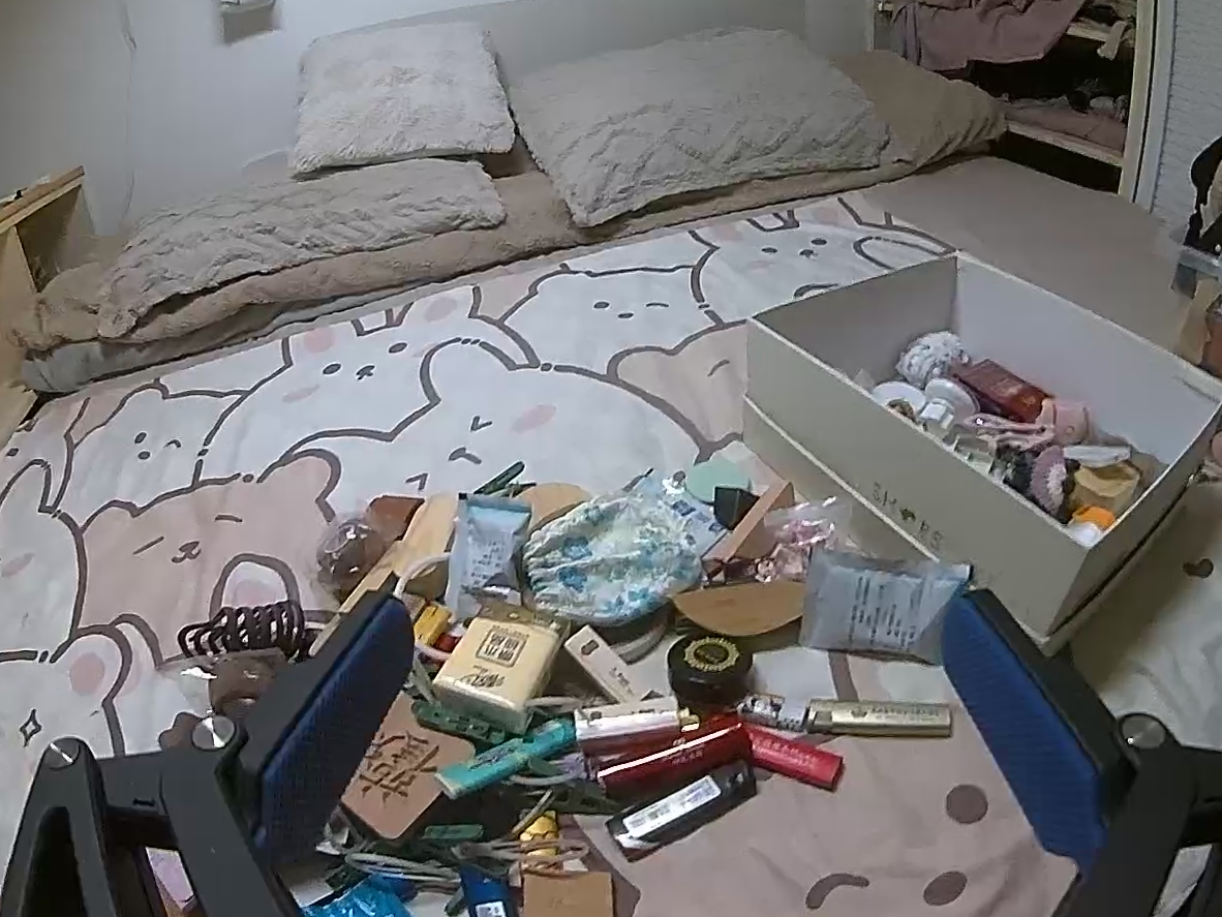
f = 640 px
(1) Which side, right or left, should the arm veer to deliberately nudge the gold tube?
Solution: Right.
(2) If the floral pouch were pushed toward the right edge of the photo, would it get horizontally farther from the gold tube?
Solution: No.
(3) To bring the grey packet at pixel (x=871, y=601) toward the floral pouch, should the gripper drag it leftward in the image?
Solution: Yes.
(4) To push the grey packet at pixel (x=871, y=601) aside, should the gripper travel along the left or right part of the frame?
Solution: Right.
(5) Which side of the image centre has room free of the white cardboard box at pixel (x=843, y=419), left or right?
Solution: Left.
